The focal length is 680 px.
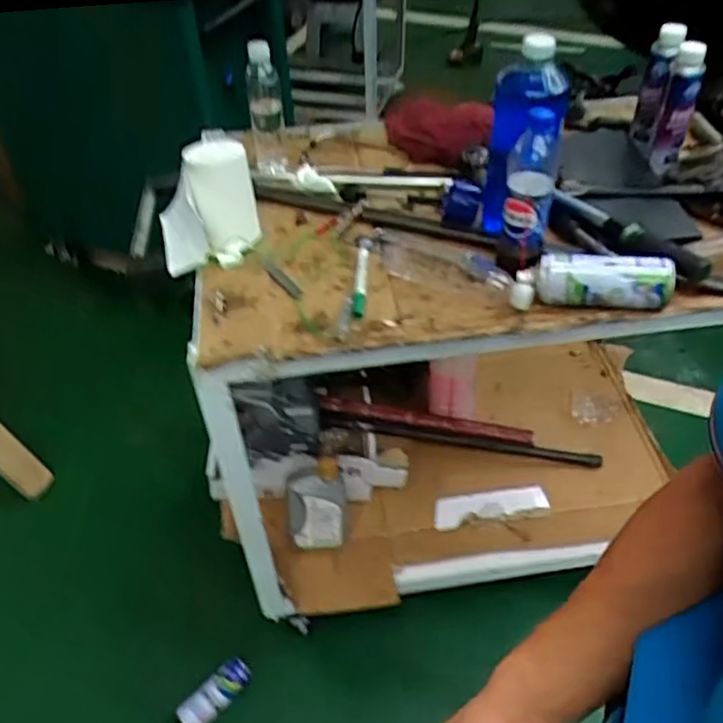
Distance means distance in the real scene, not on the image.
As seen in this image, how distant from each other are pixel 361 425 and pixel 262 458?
25.2 centimetres

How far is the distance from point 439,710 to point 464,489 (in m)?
0.43

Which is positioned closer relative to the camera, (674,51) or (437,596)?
(674,51)

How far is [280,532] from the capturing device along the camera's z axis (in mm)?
1394

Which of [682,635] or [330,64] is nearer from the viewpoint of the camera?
[682,635]

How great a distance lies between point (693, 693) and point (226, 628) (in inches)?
60.39

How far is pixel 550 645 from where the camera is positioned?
1.492 feet

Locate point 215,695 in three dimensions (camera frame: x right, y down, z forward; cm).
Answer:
(-27.6, 63.2, 128.8)

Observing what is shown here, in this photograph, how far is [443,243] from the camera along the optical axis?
0.99 m

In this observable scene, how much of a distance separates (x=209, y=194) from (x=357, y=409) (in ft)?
2.29

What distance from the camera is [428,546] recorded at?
1389mm

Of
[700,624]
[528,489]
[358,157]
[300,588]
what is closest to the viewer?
[700,624]

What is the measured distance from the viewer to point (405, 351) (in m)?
0.86

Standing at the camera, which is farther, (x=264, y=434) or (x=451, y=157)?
(x=264, y=434)

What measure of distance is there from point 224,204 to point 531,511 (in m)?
0.93

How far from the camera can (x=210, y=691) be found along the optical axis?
1.29 m

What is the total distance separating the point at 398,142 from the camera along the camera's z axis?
112.1cm

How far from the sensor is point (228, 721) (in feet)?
4.21

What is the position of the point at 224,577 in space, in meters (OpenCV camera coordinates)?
(-0.372, 0.587, 1.847)

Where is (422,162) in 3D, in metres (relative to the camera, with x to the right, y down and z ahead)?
(0.099, -0.326, 1.114)

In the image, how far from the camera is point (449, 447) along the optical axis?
1.50 m

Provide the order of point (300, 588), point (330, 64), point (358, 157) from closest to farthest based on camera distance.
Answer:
point (358, 157) < point (300, 588) < point (330, 64)

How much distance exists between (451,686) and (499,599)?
0.19 meters
